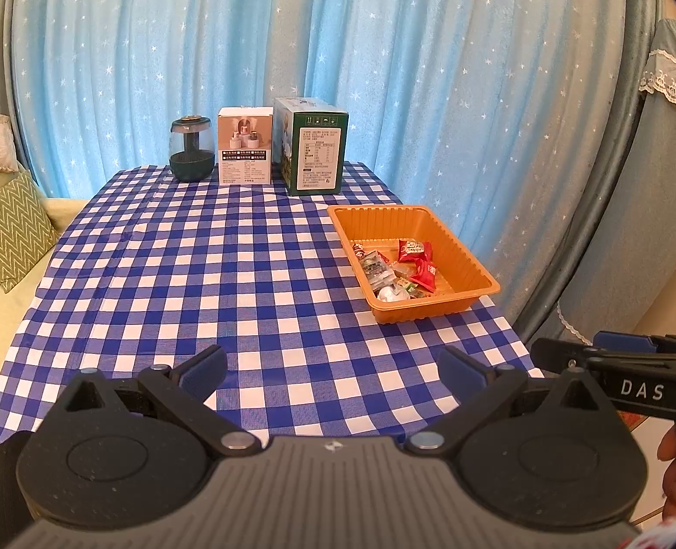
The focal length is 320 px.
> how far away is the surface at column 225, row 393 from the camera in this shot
The depth is 33.3 cm.
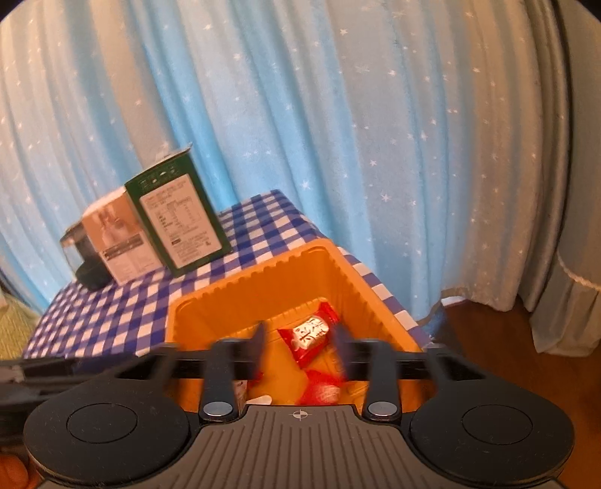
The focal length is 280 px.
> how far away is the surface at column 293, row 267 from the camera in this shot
The depth is 33.2 cm.
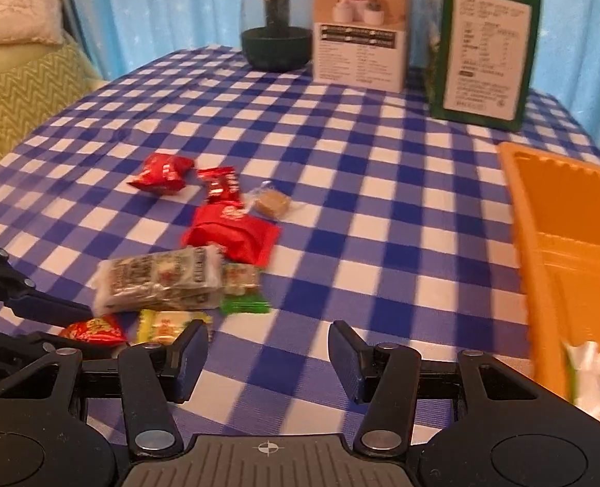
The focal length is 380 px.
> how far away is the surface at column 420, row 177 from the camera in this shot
The depth is 34.1 cm.
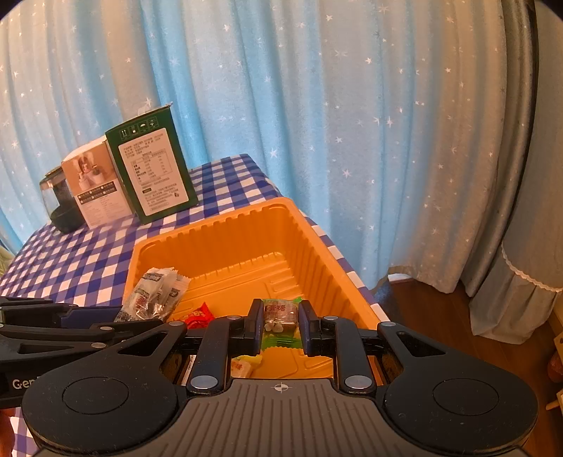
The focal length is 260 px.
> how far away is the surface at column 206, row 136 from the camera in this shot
The depth is 68.1 cm.
